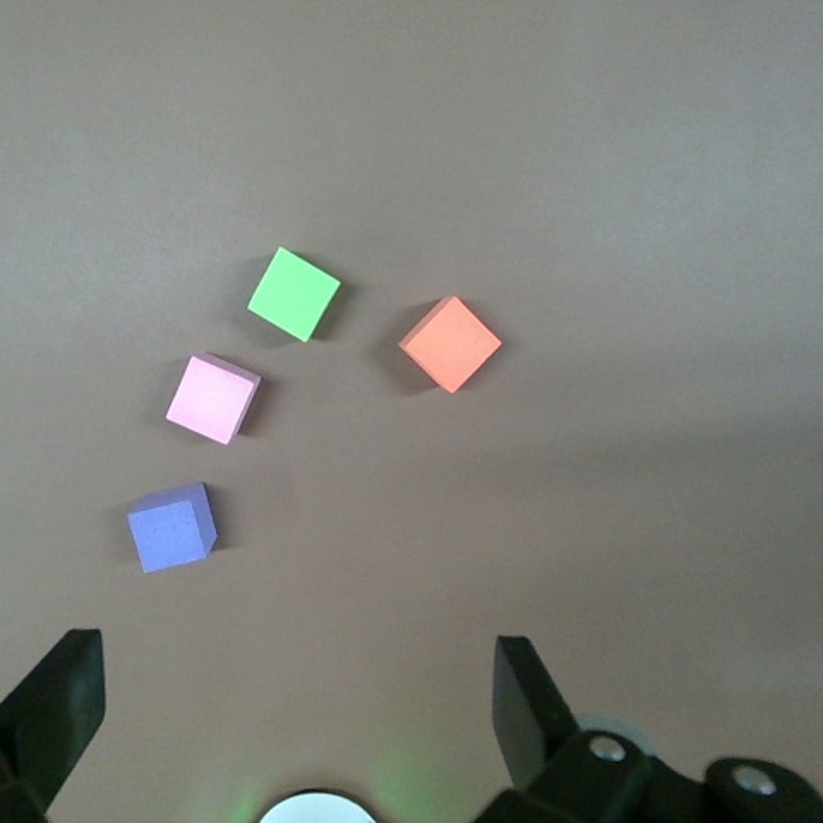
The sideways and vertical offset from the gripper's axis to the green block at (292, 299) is 1.3 inches to the left and 5.1 inches up.
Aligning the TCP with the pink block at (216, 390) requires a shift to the left.
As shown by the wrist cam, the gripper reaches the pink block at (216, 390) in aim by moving up.
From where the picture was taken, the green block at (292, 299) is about 22.7 inches away.
